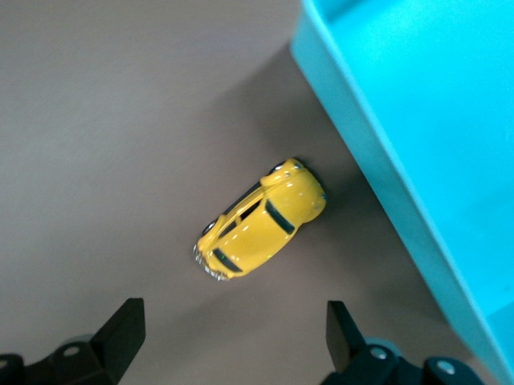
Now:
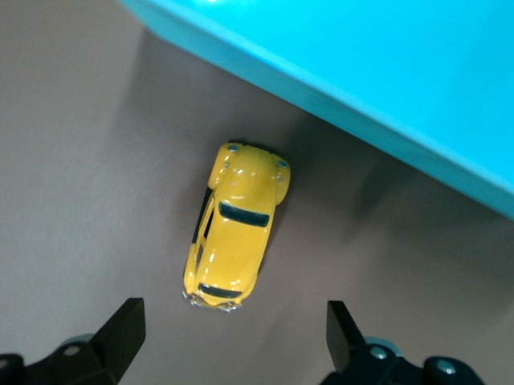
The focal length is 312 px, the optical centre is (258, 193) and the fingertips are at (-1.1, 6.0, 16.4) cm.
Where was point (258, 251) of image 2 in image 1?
[273, 248]
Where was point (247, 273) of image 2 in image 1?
[256, 259]
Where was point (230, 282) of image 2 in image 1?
[239, 259]
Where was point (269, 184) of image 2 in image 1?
[307, 206]
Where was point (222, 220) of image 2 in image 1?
[261, 213]
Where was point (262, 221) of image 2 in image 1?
[288, 229]
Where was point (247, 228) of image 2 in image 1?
[276, 229]
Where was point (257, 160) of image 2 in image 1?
[309, 184]
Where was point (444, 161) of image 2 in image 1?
[436, 250]
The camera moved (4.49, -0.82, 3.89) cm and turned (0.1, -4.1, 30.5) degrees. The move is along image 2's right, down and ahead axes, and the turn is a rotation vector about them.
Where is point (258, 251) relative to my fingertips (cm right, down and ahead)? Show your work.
Match in image 1: (273, 248)
Lens distortion: small
With the camera's turn undone = (273, 248) rotated by (-0.1, 4.1, -30.5) degrees = (321, 228)
Disparity in x = 321 - 258 = 63 px
Pixels from centre = 321 - 258 = 63 px
Depth = (focal length × move right - pixels from centre × move ahead) / disparity = (312 × 4.49 - 63 × 3.89) / 63 = (1400.88 - 245.07) / 63 = 1155.81 / 63 = 18.3 cm
Right of the camera = (x - centre x) × depth / focal length = (258 - 258) × 18.3 / 312 = 0.0 cm
Down from the camera = (y - centre y) × depth / focal length = (251 - 193) × 18.3 / 312 = 3.4 cm
Offset = (right, down, depth) - fingertips = (0.0, 3.4, 18.3) - (-1.1, 6.0, 16.4) = (1.1, -2.6, 1.9) cm
Is that point where the fingertips would close? no
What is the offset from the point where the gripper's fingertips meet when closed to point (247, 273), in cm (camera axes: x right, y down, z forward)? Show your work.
Match in image 1: (256, 259)
Lens distortion: small
With the camera's turn undone = (256, 259) rotated by (-0.1, 4.1, -30.5) degrees = (311, 246)
Disparity in x = 311 - 247 = 64 px
Pixels from centre = 311 - 258 = 53 px
Depth = (focal length × move right - pixels from centre × move ahead) / disparity = (312 × 4.49 - 53 × 3.89) / 64 = (1400.88 - 206.17) / 64 = 1194.71 / 64 = 18.7 cm
Right of the camera = (x - centre x) × depth / focal length = (247 - 258) × 18.7 / 312 = -0.7 cm
Down from the camera = (y - centre y) × depth / focal length = (273 - 193) × 18.7 / 312 = 4.8 cm
Offset = (right, down, depth) - fingertips = (-0.7, 4.8, 18.7) - (-1.1, 6.0, 16.4) = (0.4, -1.2, 2.3) cm
Is that point where the fingertips would close? no
